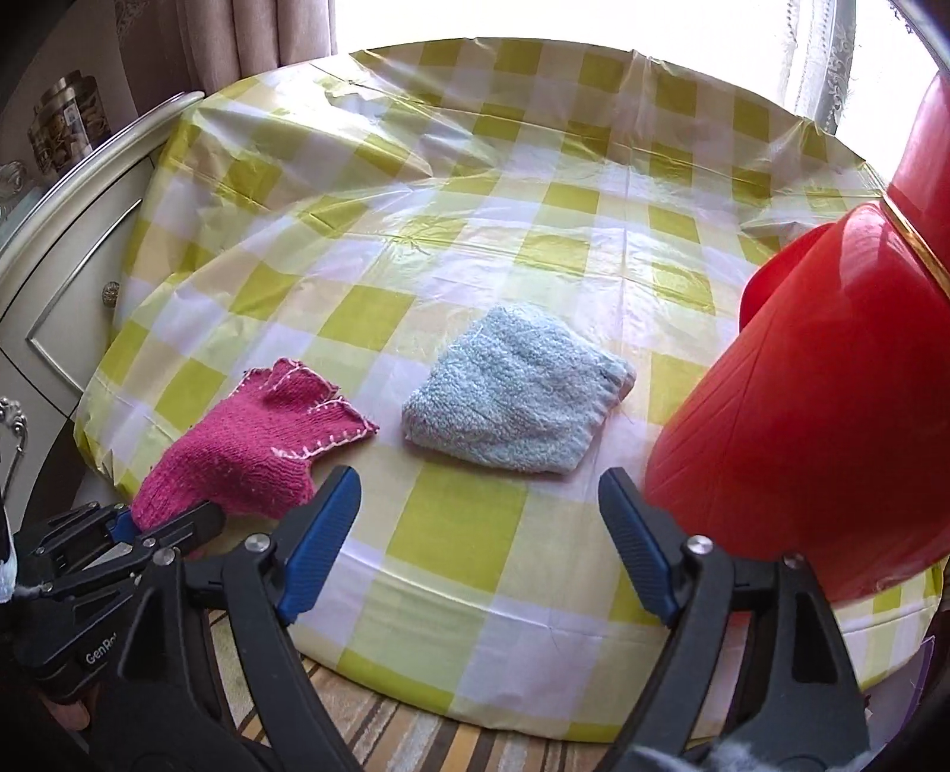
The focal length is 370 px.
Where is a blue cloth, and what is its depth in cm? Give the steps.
Location: (514, 395)
Edges: (444, 349), (587, 450)
Apparent span = √((587 - 444)² + (450 - 349)²) = 175 px
True span ≈ 9.0 cm
Distance from the camera = focal length × true span / apparent span = 370 × 9.0 / 175 = 19.0 cm
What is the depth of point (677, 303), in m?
0.249
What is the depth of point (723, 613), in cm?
4.8
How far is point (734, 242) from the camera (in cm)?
30.8
